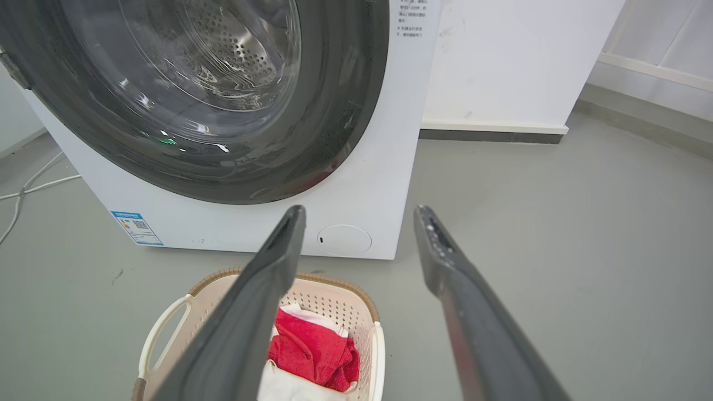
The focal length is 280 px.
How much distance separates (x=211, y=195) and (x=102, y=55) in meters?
0.239

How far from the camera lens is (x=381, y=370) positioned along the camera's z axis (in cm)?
33.3

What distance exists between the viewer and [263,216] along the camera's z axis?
0.545 meters

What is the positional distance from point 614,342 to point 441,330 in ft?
1.117

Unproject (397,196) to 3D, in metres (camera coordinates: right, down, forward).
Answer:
(0.077, 0.001, 0.487)

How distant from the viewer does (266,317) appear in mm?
76

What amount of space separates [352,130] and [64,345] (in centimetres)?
69.7

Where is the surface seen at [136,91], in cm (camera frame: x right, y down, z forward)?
(-32.1, -15.5, 39.8)

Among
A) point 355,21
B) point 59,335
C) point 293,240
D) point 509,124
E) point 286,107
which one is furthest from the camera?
point 509,124

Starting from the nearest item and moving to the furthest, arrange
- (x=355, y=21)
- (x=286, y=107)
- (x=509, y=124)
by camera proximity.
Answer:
(x=355, y=21) → (x=286, y=107) → (x=509, y=124)

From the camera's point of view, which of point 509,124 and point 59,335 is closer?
point 59,335

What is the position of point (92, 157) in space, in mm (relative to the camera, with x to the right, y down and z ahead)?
(-463, -68, 473)

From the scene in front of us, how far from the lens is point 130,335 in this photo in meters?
0.524

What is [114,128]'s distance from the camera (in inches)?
15.78

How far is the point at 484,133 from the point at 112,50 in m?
1.091

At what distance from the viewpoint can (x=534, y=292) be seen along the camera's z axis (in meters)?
0.592

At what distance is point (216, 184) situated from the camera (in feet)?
1.459

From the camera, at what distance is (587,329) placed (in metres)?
0.530

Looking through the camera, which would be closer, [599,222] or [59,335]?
[59,335]

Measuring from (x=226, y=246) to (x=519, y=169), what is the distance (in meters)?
0.944

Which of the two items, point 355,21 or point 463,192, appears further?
point 463,192

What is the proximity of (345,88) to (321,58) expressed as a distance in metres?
0.043

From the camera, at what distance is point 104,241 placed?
2.300ft
